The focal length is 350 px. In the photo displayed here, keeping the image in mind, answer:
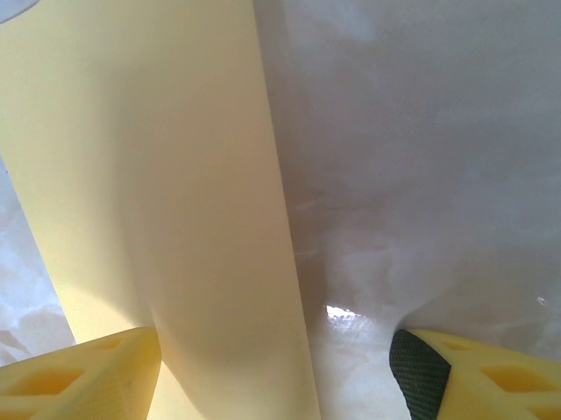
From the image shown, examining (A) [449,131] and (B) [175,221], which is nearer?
(A) [449,131]

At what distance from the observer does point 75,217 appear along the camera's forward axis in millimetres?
103

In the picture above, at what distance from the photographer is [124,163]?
93 mm

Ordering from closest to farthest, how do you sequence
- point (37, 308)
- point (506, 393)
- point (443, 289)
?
point (506, 393) → point (443, 289) → point (37, 308)

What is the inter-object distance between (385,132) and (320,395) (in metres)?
0.079

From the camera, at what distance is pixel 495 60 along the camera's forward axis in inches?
2.65

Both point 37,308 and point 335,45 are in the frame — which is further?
point 37,308

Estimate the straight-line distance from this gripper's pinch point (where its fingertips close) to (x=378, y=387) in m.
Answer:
0.031

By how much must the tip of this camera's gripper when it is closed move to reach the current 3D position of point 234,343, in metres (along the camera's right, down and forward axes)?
(-0.015, 0.004, 0.010)

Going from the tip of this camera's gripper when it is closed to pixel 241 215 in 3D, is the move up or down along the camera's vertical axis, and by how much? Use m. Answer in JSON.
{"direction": "up", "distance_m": 0.035}

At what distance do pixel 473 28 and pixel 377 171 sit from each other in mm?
33

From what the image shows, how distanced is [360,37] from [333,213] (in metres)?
0.040

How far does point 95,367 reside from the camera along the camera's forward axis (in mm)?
67

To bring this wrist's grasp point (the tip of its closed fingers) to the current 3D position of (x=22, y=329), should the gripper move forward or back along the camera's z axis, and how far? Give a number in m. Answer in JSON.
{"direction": "forward", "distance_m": 0.033}

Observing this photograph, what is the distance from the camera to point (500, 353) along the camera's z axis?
73mm

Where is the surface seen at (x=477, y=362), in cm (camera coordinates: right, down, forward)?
(4.0, 3.0, 7.0)

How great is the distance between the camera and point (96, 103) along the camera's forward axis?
9.0cm

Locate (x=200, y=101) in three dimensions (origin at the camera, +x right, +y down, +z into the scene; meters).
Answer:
(-0.019, -0.027, 0.083)

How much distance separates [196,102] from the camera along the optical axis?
0.084 metres

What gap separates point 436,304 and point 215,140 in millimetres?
69

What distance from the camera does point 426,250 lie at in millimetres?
82

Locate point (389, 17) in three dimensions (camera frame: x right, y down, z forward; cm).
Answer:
(2.2, -4.0, 6.9)

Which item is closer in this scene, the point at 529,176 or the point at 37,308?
the point at 529,176

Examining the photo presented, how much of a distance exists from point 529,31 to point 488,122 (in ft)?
0.056

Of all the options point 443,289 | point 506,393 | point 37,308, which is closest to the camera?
point 506,393

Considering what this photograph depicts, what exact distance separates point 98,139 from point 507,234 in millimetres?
105

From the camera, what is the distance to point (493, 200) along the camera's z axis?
2.97 inches
